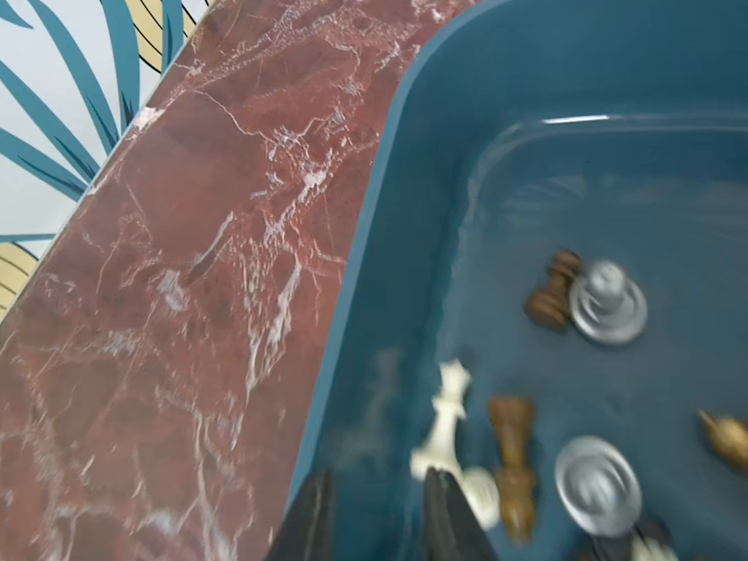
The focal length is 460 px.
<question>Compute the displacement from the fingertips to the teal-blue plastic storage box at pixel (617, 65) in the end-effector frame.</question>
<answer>93 millimeters right; 63 millimeters up; 125 millimeters forward</answer>
